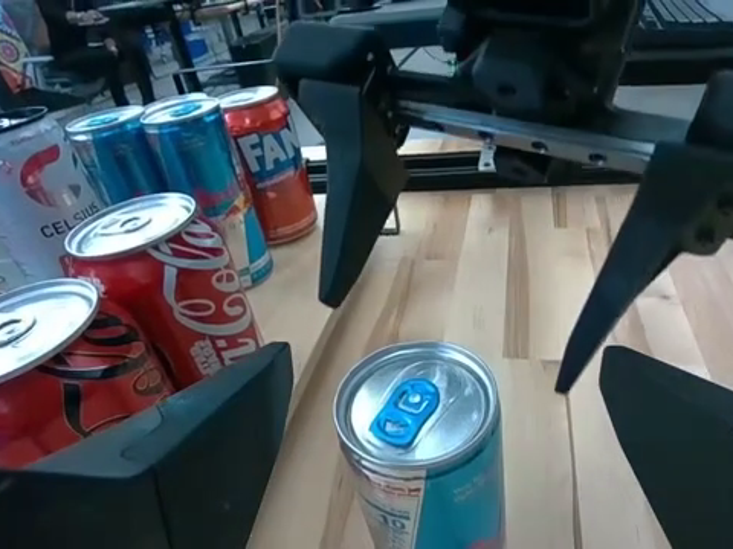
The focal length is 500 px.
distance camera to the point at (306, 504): 0.278 meters
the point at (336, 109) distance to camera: 0.175 meters
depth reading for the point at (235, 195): 0.357 meters
